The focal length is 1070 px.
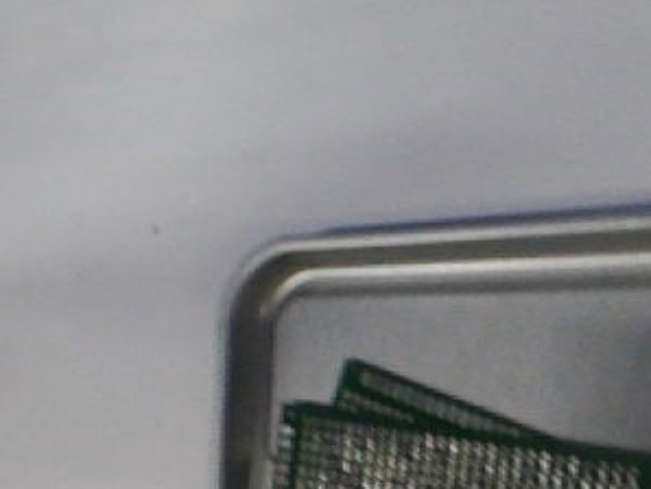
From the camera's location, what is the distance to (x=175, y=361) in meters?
0.255

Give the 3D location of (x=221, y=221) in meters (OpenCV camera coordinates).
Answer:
(-0.025, -0.006, 0.256)

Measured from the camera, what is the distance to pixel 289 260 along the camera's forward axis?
236 mm

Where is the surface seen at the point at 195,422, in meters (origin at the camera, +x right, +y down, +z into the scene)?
(-0.030, 0.042, 0.248)

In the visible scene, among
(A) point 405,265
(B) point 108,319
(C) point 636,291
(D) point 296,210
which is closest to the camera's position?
(C) point 636,291

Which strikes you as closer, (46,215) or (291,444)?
(291,444)

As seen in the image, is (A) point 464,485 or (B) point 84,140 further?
(B) point 84,140

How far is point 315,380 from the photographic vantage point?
0.758 ft

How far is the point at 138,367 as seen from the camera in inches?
10.26

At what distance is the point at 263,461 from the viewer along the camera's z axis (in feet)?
0.765

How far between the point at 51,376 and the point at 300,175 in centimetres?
8.8

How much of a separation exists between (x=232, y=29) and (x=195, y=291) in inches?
2.58

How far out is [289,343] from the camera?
236 millimetres

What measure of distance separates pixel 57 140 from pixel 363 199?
0.330ft

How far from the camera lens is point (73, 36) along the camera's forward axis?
0.296 m

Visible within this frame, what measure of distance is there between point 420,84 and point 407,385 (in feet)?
0.212

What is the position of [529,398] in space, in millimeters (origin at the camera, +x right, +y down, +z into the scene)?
(38, 29, 207)

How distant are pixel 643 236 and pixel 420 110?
0.057 meters

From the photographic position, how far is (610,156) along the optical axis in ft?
0.692

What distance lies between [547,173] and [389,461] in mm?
64

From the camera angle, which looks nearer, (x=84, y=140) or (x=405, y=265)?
(x=405, y=265)

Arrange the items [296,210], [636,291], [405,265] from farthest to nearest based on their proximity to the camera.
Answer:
[296,210], [405,265], [636,291]

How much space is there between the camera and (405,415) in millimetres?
218
